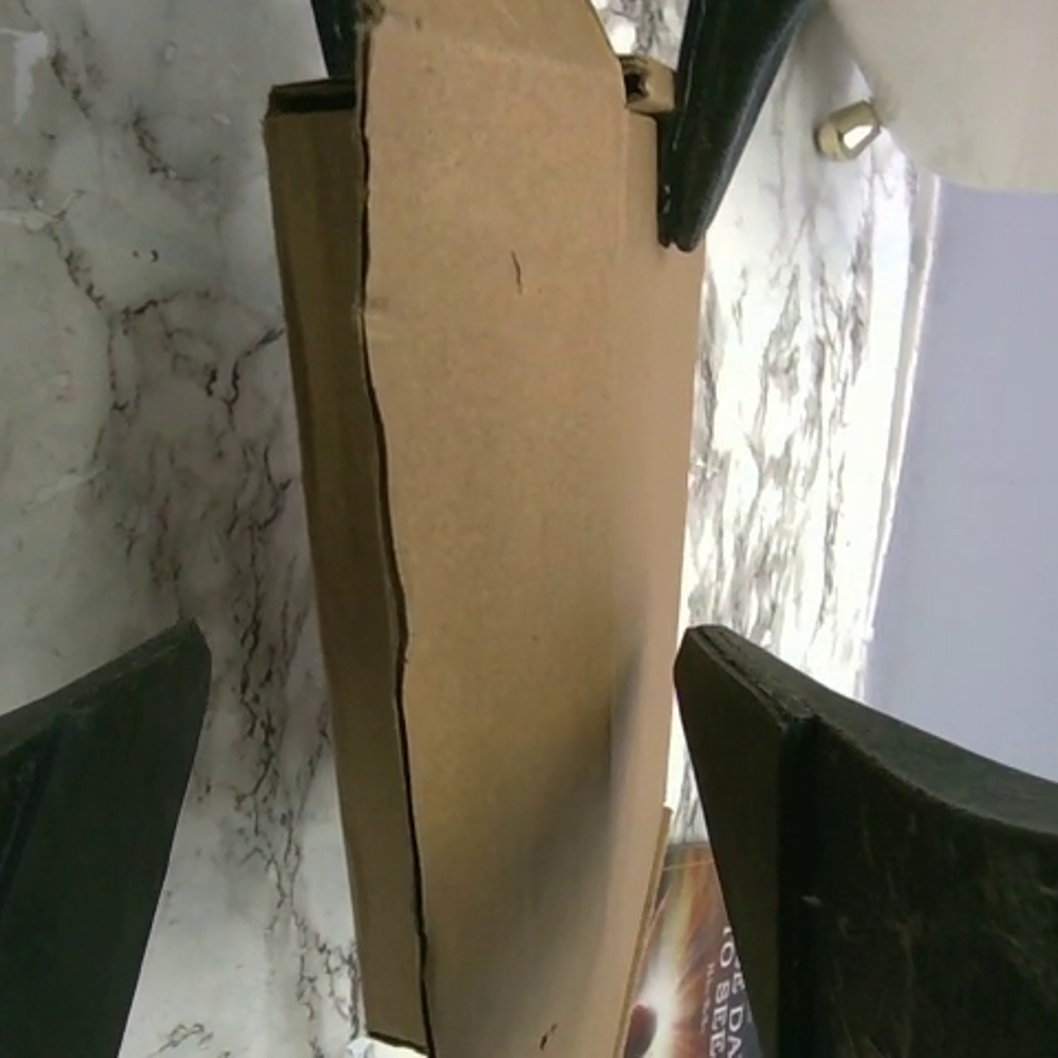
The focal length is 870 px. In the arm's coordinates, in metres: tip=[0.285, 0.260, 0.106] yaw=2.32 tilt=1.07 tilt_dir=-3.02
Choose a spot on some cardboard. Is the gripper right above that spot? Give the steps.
Cardboard: pixel (492, 314)
Going straight down, the gripper lands at: (440, 639)
Gap right in the image ≈ -0.043 m, ignoring height (the point only appears right of the landing spot because of the viewpoint)
Gap up in the image ≈ 0.045 m
Image right, in the arm's axes = (cos(yaw), sin(yaw)) = (cos(2.32), sin(2.32)) = (-0.681, 0.732)
Image up, in the arm's axes = (-sin(yaw), cos(yaw)) = (-0.732, -0.681)
Move = gap right * image right + gap up * image up = -0.043 * (-0.681, 0.732) + 0.045 * (-0.732, -0.681) = (-0.004, -0.062) m
Goal = tip + move = (0.285, 0.260) + (-0.004, -0.062) = (0.281, 0.198) m
Length of the move = sqrt((-0.004)^2 + (-0.062)^2) = 0.062 m
Lined up (within 0.02 m)? 0.062 >= 0.02, so no
